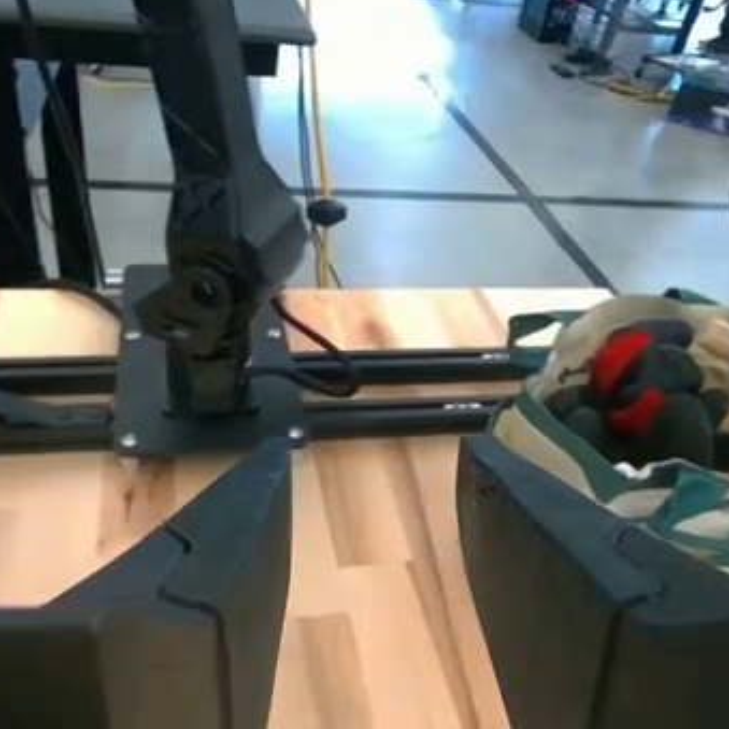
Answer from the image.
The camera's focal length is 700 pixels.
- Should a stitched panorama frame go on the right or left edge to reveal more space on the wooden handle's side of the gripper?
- Right.
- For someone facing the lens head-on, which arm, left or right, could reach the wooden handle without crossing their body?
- Left.
